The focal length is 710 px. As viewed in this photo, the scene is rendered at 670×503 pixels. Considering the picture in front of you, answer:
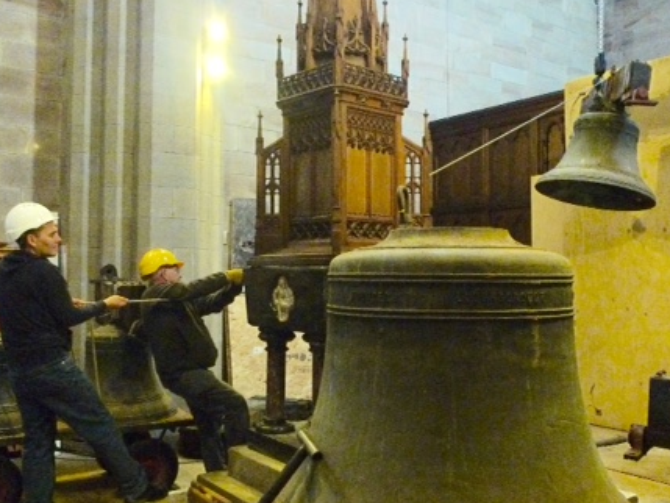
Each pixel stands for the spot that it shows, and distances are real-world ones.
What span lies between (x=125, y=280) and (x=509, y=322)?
4734mm

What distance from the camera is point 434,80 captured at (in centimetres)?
906

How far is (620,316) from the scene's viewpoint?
4770 mm

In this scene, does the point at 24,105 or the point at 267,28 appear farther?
the point at 267,28

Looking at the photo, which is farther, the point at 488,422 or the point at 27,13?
the point at 27,13

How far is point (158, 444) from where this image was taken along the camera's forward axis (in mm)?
4591

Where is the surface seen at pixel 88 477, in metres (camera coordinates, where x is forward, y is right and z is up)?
(4.79, -1.62, -1.49)

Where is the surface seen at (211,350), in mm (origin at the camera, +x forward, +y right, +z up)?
(4701, -802, -646)

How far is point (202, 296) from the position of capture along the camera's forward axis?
447 centimetres

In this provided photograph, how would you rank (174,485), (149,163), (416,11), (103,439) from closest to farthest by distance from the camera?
(103,439), (174,485), (149,163), (416,11)

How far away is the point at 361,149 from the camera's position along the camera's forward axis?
4.09 meters

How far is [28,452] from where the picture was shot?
391 cm

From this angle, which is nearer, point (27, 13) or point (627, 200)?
point (627, 200)

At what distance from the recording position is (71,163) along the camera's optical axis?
6080mm

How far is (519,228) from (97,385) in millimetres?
4561

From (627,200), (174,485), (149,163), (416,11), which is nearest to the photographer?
(627,200)

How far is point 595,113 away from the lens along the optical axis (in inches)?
121

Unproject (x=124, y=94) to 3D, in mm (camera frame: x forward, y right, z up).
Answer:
(6032, -1760, 1315)

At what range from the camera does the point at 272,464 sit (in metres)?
3.31

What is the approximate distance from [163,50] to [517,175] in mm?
3744

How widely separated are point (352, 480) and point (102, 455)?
9.10 feet

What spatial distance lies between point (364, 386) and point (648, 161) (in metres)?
3.78

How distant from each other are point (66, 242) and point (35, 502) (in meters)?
2.80
